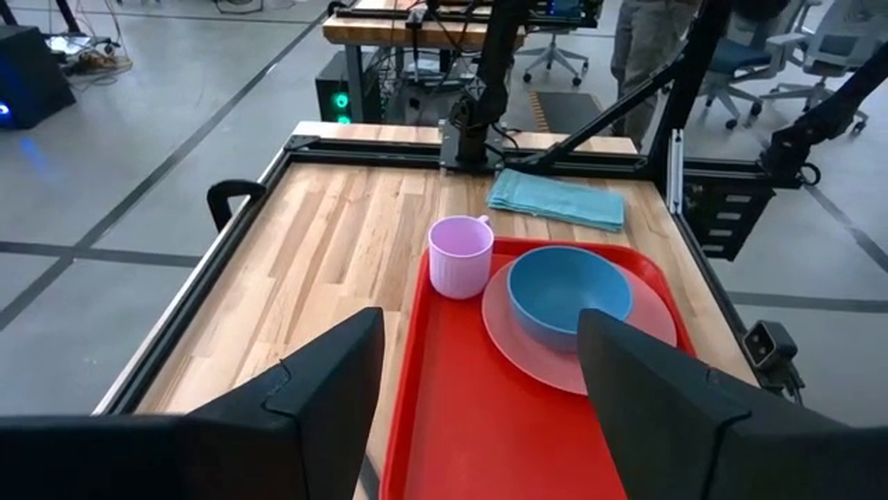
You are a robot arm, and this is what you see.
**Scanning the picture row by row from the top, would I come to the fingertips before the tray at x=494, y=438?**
Yep.

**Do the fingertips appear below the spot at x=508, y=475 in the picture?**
Nope.

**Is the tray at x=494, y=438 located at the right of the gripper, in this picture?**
Yep.

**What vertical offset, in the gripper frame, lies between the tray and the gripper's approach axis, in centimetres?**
Down: 30.1 cm.

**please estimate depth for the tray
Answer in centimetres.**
Approx. 49.0 cm.

